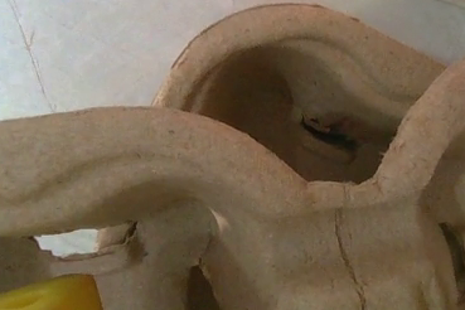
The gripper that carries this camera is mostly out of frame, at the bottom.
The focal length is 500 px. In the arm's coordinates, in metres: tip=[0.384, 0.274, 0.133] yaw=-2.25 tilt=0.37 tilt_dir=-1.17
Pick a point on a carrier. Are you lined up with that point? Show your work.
Carrier: at (319, 189)
Where the gripper would land: (295, 302)
Offset right in the picture: about 0.004 m
Offset up in the picture: about 0.024 m
Picture right, in the arm's axes = (cos(yaw), sin(yaw)) = (cos(-2.25), sin(-2.25)) = (-0.628, -0.778)
Picture up, in the arm's axes = (-sin(yaw), cos(yaw)) = (0.778, -0.628)
Move = offset right * picture right + offset up * picture up = 0.004 * (-0.628, -0.778) + 0.024 * (0.778, -0.628) = (0.016, -0.018) m
Goal = tip + move = (0.384, 0.274) + (0.016, -0.018) = (0.400, 0.256) m
Distance to move = sqrt(0.016^2 + (-0.018)^2) = 0.024 m
Lined up (within 0.02 m)? 0.024 >= 0.02, so no
